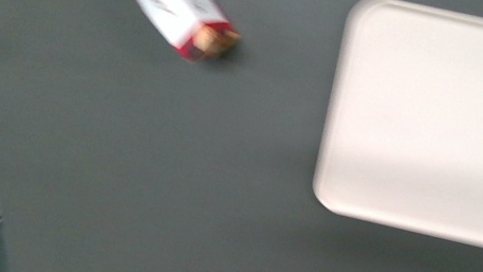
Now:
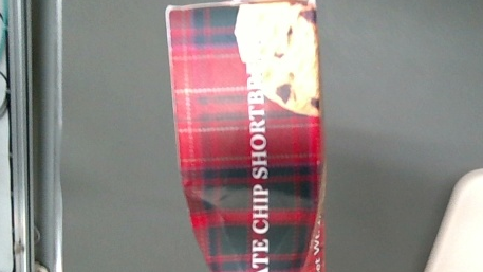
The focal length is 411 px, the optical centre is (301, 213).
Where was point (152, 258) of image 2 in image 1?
[72, 111]
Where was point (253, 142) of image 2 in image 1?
out of view
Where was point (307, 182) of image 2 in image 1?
moved
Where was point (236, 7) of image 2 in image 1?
out of view
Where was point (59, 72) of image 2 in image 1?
out of view
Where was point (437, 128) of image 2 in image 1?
out of view
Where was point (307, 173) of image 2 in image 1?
moved
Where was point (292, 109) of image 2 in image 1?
out of view
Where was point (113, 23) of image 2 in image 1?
out of view
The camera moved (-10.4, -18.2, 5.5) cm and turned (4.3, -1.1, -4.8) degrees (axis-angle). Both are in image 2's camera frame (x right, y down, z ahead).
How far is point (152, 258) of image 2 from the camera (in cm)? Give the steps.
Same point in image 1: (72, 111)
Lens distortion: small
Corrected for the turn = (72, 111) rotated by (-4.3, 1.1, 4.8) degrees = (94, 126)
Disparity in y = 126 − 258 = -132 px
Pixels from centre = 126 − 213 = -87 px
Depth = (focal length × move down − pixels from centre × move ahead) / disparity = (411 × (-18.2) − (-87) × 5.5) / (-132) = (-7480.2 − (-478.5)) / (-132) = -7001.7 / (-132) = 53.0 cm
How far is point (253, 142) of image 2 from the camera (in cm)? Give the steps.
Same point in image 1: out of view, so can't triangulate
Estimated depth ≈ 10.8 cm
